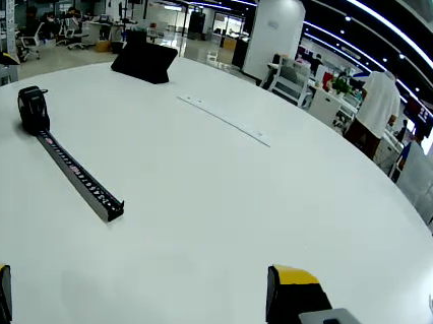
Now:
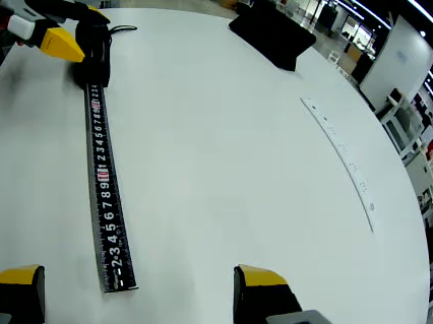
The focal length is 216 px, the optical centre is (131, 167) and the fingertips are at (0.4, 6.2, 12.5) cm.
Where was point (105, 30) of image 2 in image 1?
[39, 92]
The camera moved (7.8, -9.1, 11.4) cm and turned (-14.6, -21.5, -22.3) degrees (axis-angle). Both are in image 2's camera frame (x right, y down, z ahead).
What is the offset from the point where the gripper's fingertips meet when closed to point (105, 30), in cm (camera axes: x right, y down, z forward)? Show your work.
Match in image 1: (39, 92)
Lens distortion: too large to triangulate
Depth by eye ≈ 23.2 cm
Right of the camera ≈ -3.3 cm
Down from the camera ≈ -17.3 cm
From the fingertips = (right, down, depth) - fingertips = (-3.3, -17.3, 23.2) - (0.4, 6.2, 12.5) = (-3.7, -23.5, 10.7) cm
If I closed now, would that point be between the fingertips? no
